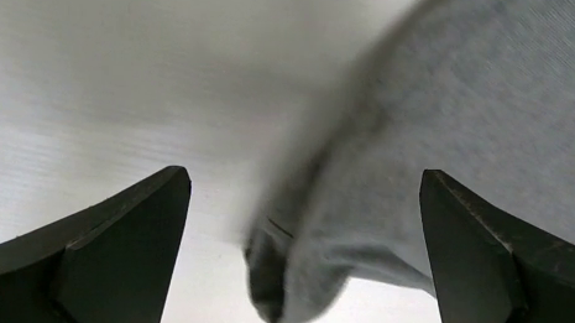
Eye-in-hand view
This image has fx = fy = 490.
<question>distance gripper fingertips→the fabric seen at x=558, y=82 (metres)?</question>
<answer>0.101 metres</answer>
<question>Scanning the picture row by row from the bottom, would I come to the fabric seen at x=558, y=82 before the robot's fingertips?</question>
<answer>no</answer>
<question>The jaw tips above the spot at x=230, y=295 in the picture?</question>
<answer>yes</answer>
